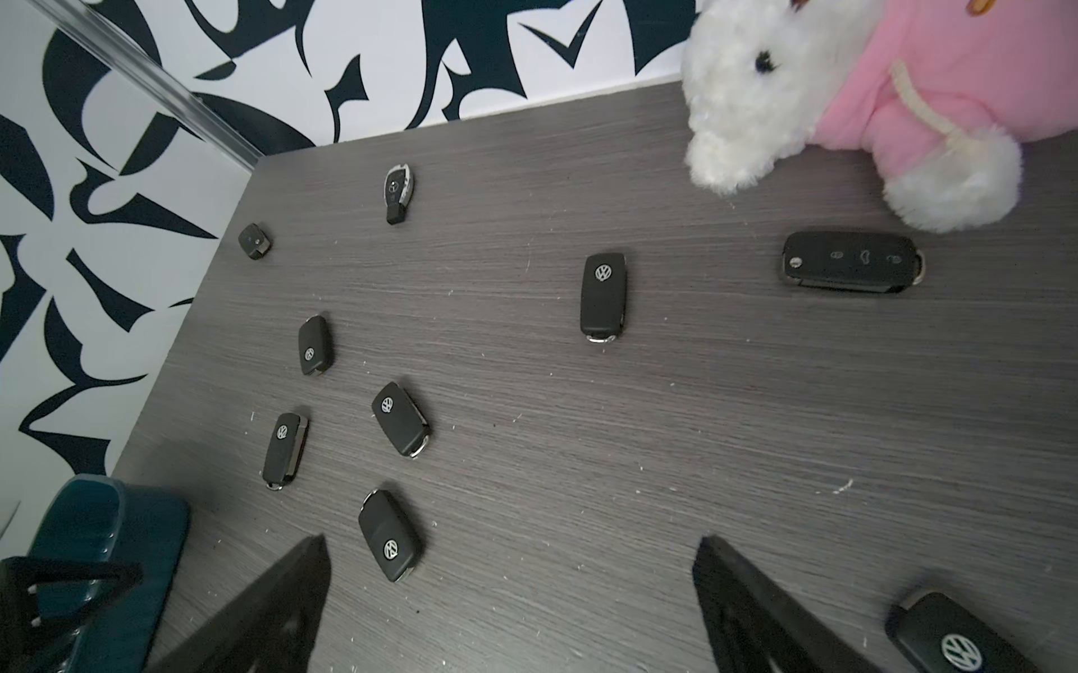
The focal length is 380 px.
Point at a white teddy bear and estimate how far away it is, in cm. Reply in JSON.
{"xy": [926, 82], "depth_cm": 21.2}
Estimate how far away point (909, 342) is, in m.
0.22
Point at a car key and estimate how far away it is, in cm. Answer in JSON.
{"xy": [836, 260], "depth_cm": 24.0}
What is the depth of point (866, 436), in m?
0.22
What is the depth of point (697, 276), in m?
0.29
